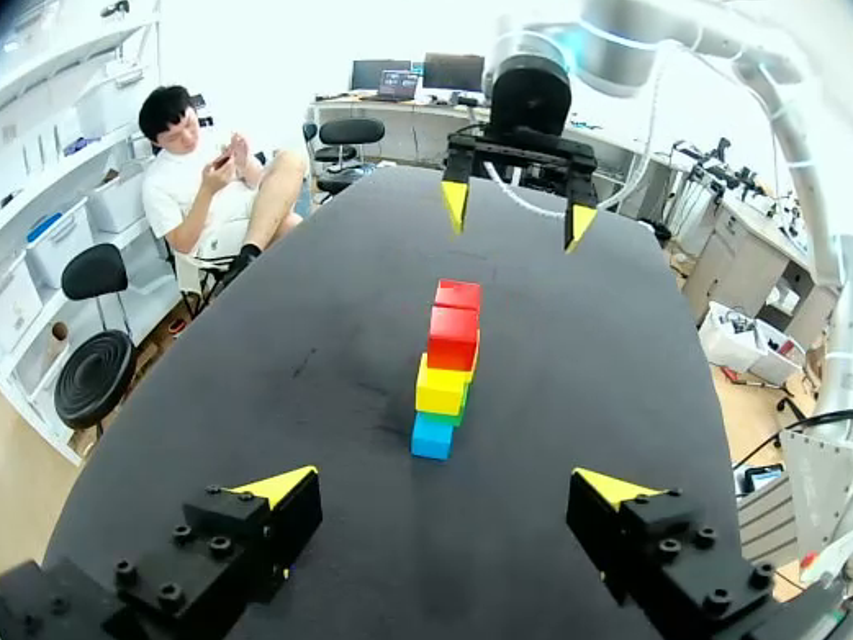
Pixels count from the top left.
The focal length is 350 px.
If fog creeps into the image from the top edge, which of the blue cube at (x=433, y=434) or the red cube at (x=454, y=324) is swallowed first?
the red cube

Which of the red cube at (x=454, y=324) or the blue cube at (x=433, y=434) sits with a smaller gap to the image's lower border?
the blue cube

